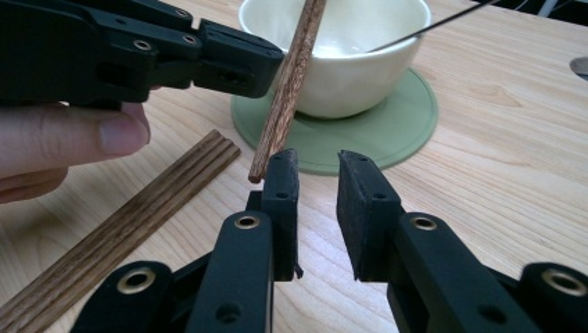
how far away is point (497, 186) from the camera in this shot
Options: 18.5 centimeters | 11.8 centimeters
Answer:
18.5 centimeters
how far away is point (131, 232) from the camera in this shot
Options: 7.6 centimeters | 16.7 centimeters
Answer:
16.7 centimeters
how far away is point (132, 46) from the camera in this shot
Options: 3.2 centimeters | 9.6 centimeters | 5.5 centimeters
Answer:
9.6 centimeters
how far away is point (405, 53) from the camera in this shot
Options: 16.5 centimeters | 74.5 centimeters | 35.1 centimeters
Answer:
16.5 centimeters
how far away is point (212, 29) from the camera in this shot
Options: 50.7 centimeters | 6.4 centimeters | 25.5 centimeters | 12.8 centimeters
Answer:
12.8 centimeters
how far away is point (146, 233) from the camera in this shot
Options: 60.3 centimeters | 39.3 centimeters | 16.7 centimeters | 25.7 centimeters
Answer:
16.7 centimeters
